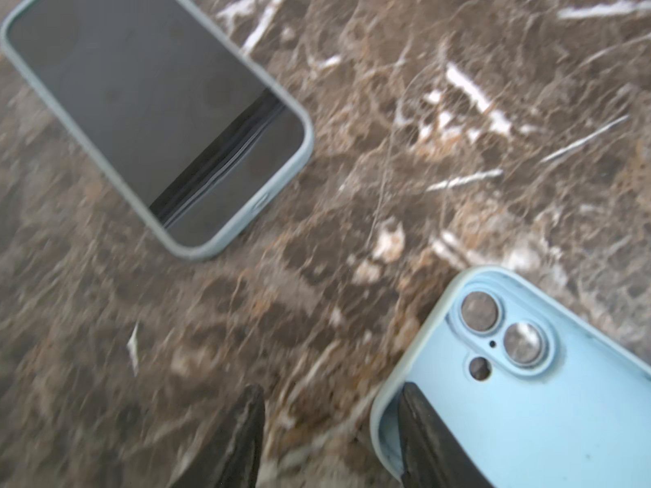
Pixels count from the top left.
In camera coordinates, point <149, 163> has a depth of 11 centimeters.
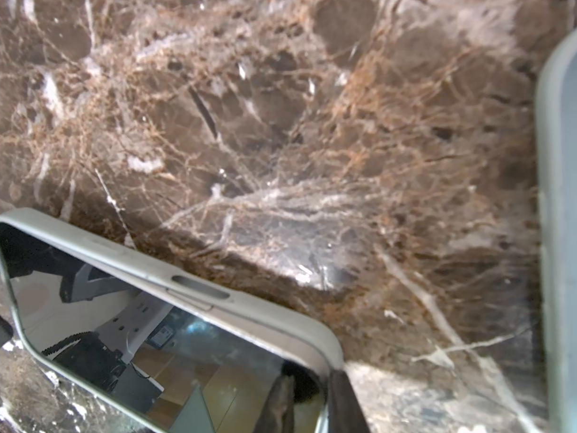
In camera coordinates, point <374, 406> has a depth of 11 centimeters.
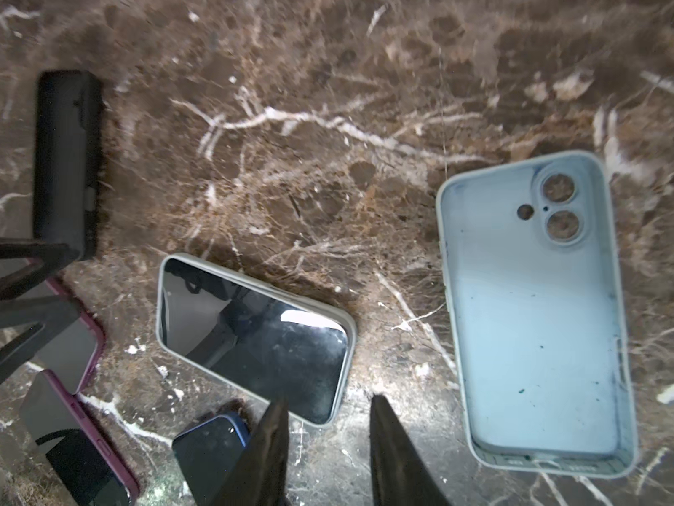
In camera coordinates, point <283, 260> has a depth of 19 centimeters.
